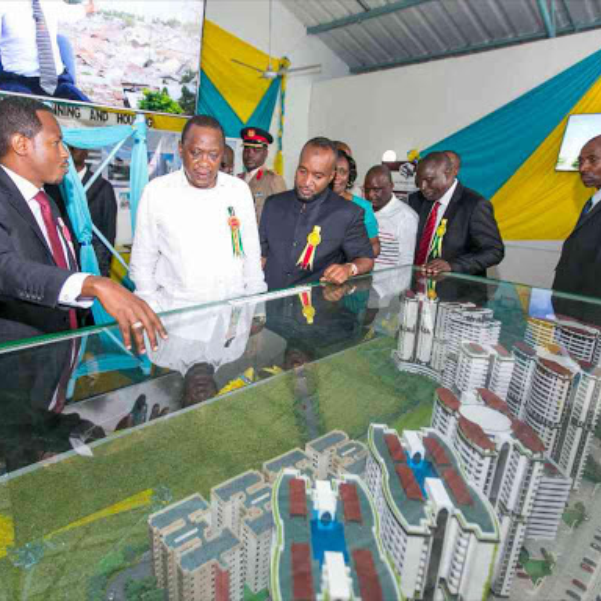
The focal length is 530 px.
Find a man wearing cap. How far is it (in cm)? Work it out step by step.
Position in the image: (259, 168)
Edge pixels: (252, 127), (260, 221)
Apparent size = sqrt((260 - 252)^2 + (221 - 127)^2) = 94 px
Real size: about 70.3 cm
Distance = focal length * real size / apparent size = 530 * 70.3 / 94 = 396.4 cm
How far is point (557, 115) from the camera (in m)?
5.225
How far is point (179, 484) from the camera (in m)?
1.280
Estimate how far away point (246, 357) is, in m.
1.527
